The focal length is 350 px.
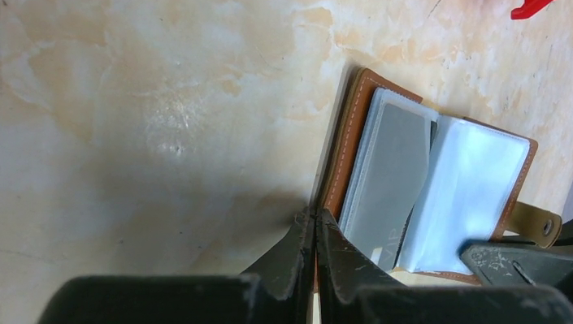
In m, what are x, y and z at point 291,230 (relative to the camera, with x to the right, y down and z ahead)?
(0.002, 0.023, 0.117)

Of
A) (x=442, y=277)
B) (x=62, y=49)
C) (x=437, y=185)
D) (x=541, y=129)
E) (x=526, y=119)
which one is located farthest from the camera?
(x=541, y=129)

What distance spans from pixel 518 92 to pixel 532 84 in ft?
0.112

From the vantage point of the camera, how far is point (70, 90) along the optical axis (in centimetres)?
8.8

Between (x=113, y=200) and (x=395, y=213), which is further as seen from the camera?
(x=395, y=213)

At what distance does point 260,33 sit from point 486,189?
0.167 m

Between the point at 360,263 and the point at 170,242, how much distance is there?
0.201 feet

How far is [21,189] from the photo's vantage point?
0.086m

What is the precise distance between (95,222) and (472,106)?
0.231m

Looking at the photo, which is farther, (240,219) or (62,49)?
(240,219)

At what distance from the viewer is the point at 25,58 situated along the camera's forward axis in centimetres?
8.1

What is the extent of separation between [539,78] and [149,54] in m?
0.354

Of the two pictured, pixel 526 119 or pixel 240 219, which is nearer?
pixel 240 219

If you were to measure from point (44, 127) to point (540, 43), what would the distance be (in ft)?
1.192

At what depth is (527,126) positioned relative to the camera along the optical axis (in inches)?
12.87

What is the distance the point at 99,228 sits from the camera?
9.9cm

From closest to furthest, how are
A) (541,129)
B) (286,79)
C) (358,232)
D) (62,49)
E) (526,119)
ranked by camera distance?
1. (62,49)
2. (286,79)
3. (358,232)
4. (526,119)
5. (541,129)

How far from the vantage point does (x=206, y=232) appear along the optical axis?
12.1 centimetres

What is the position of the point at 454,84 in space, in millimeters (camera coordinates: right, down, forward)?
(104, -48, 209)

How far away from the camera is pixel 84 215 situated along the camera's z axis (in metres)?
0.096

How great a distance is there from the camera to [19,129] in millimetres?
83

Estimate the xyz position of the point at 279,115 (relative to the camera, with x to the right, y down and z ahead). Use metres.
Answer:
(-0.002, -0.017, 0.129)

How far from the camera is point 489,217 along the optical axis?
21.1 cm
